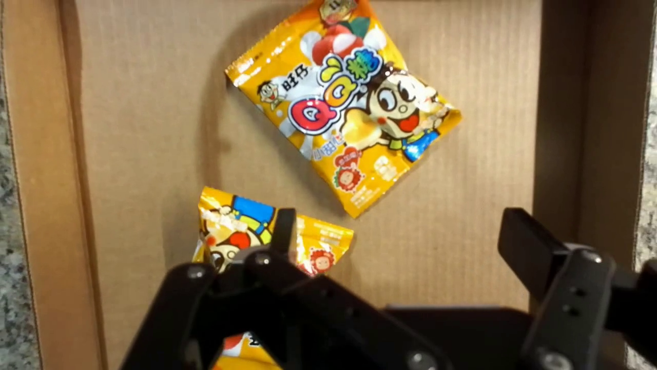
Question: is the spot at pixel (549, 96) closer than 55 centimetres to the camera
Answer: yes

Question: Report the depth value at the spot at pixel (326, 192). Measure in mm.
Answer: approximately 232 millimetres

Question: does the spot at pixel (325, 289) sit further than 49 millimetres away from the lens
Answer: yes

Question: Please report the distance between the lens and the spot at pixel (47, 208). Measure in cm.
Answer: approximately 19.0 centimetres

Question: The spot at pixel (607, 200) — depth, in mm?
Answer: approximately 232 millimetres

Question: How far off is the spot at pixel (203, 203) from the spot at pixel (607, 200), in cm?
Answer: approximately 24.2 centimetres

